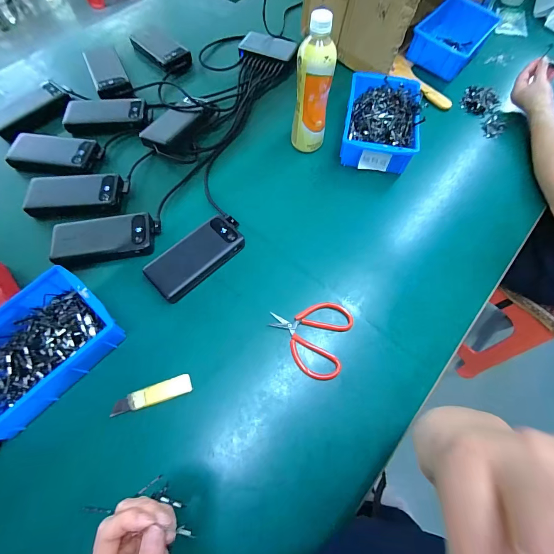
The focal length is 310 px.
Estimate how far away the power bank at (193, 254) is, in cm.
49.6
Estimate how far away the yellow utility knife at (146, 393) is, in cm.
42.0
